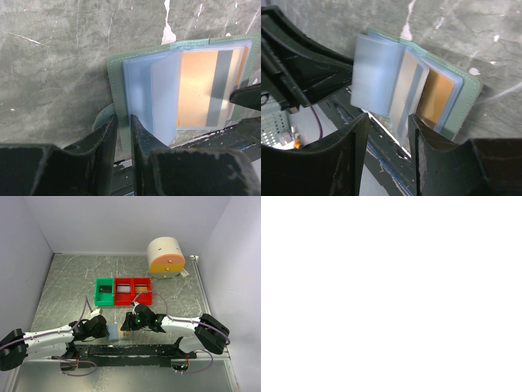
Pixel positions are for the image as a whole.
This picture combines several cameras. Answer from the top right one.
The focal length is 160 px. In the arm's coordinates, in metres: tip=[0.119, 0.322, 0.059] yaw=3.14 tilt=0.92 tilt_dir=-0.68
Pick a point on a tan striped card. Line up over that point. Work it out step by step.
Tan striped card: at (408, 87)
Spot straight below the gripper: (405, 108)
Gap right in the picture ~ 0.000 m
Gap up in the picture ~ 0.021 m
Picture right, in the arm's axes = (cos(yaw), sin(yaw)) = (cos(3.14), sin(3.14)) = (-1.000, 0.002)
Picture up, in the arm's axes = (-sin(yaw), cos(yaw)) = (-0.002, -1.000)
Move = gap right * picture right + gap up * picture up = 0.000 * (-1.000, 0.002) + 0.021 * (-0.002, -1.000) = (0.000, -0.021) m
Target = tip + move = (0.119, 0.322) + (0.000, -0.021) = (0.119, 0.301) m
Distance to move = sqrt(0.000**2 + (-0.021)**2) = 0.021 m
Lined up already (within 0.02 m)? 0.021 >= 0.02, so no
